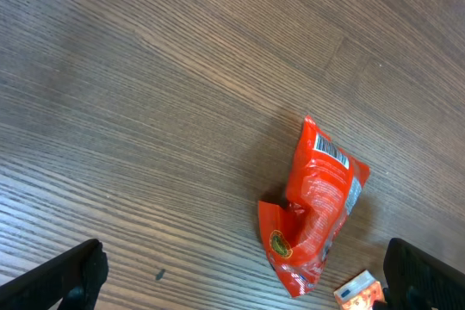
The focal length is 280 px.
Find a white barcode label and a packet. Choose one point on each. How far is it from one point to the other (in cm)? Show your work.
White barcode label: pixel (325, 146), depth: about 25.1 cm
Packet: pixel (300, 226), depth: about 25.3 cm
Offset across the image: about 7.6 cm
Depth offset = 25.3 - 25.1 = 0.2 cm
Straight-line distance = sqrt(offset across the image^2 + depth offset^2) = sqrt(7.6^2 + 0.2^2) = 7.6 cm
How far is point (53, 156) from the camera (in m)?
0.22
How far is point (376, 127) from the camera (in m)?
0.30
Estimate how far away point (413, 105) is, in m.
0.31
